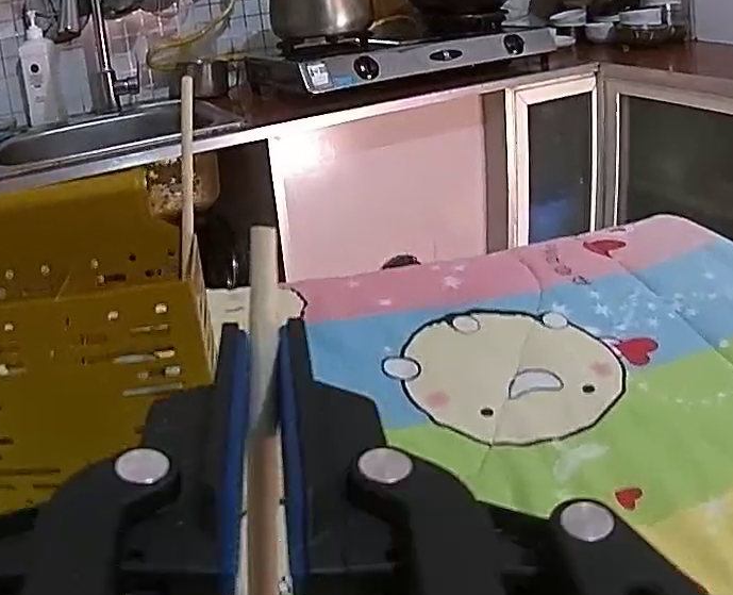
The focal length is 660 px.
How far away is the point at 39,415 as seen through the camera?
292 millimetres

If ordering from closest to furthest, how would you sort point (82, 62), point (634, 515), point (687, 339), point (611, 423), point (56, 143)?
point (634, 515) → point (611, 423) → point (687, 339) → point (56, 143) → point (82, 62)

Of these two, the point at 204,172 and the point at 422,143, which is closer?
the point at 204,172

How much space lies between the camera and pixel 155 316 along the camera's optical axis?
285mm

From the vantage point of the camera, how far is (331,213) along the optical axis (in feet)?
4.479

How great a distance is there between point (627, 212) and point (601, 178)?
116 millimetres

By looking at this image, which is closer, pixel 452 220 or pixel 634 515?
pixel 634 515

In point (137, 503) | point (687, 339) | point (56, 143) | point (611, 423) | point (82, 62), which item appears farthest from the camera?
point (82, 62)

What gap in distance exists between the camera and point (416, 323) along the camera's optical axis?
0.468m

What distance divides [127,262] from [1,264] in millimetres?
74

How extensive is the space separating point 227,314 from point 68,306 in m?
0.228

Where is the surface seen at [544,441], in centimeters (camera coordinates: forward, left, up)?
(35.0, -9.9, -8.1)

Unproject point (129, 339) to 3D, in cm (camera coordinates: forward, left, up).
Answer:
(28.6, 10.7, -2.1)

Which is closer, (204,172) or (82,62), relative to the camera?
(204,172)

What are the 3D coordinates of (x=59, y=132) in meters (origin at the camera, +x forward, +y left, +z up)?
(1.280, 0.665, 0.345)

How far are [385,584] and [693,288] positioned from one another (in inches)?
17.85

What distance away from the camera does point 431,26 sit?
1.552 metres

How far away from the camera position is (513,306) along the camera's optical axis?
1.552ft

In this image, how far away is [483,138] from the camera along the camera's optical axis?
1507 mm

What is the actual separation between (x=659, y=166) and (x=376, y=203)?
722mm

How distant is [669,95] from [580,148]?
0.295 meters

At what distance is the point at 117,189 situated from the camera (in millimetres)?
331

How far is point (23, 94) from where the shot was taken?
1.387 m
